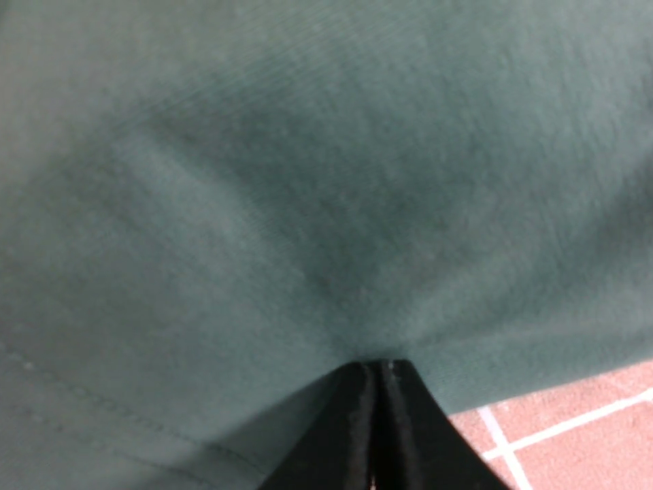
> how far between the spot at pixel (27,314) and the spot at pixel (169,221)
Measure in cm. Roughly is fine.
The distance is about 3 cm.
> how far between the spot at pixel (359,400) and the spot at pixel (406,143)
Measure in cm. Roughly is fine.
The distance is about 4 cm.
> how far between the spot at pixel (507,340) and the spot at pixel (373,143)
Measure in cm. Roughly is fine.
The distance is about 5 cm.
